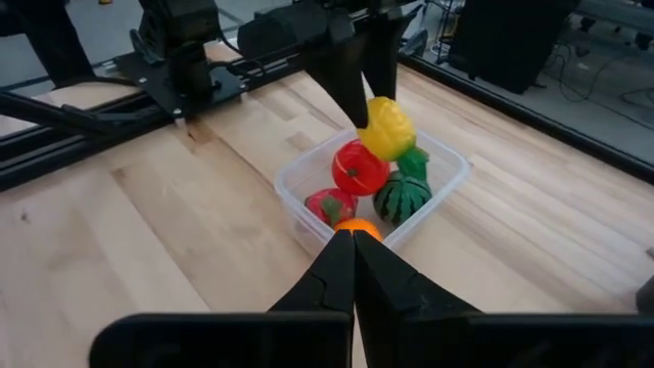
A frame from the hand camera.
The spot at (129, 80) or the spot at (349, 64), farther from camera? the spot at (129, 80)
The spot at (249, 81) and the spot at (260, 296): distance? No need to be exact. 0.36 m
Is the spot at (260, 296) at a shallower depth than the spot at (249, 81)? yep
The spot at (190, 273) is how far from the camera? No need to be exact. 0.32 m
I want to know how far the spot at (144, 303) is from the camera. No need to be exact. 0.30 m
Say the depth of the spot at (187, 120). No need to be exact. 0.48 m
